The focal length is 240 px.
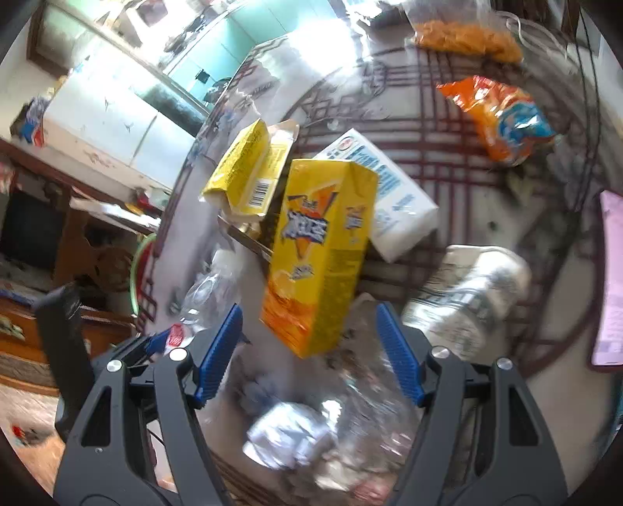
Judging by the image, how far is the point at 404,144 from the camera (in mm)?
209

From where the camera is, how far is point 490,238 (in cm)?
15.1

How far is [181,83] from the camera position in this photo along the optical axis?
1.437m

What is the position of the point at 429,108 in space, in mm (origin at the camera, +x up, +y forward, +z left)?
(148, 206, -129)

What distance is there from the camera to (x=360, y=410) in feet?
0.519

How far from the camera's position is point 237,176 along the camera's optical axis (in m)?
0.219

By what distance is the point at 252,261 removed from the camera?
25.2 cm

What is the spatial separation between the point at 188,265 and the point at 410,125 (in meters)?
0.330

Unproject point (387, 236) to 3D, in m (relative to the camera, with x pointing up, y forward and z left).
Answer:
(0.005, 0.154, -0.051)

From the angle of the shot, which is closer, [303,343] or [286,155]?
[303,343]

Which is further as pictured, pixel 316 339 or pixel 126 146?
pixel 126 146

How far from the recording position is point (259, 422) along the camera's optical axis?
0.150 metres

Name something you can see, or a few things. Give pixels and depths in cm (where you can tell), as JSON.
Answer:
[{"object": "crushed bottle", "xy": [467, 292], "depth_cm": 11.6}, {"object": "orange snack bag", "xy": [502, 121]}, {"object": "torn yellow box", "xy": [249, 171], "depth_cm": 23.4}, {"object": "white carton", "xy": [393, 199], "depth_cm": 15.9}]

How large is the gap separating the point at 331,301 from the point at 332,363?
0.222 feet

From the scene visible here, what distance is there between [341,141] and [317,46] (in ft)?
1.067

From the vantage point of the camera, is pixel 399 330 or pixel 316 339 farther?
pixel 316 339

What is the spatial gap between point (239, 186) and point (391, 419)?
0.812ft

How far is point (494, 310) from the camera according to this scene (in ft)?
0.344
